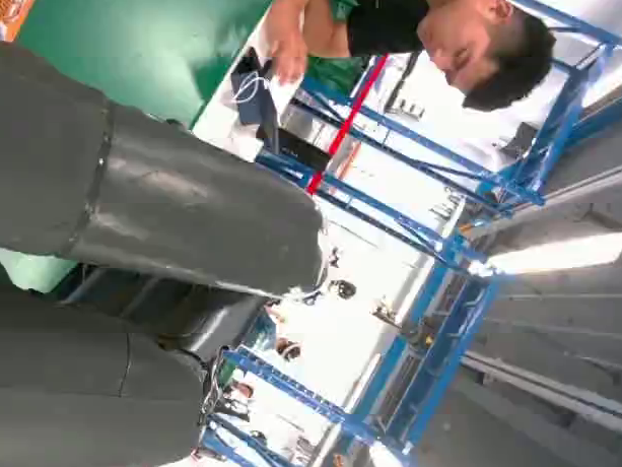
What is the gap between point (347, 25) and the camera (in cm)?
123.0

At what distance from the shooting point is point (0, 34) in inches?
11.09

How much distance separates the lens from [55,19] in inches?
16.35

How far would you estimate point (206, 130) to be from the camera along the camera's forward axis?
910 mm
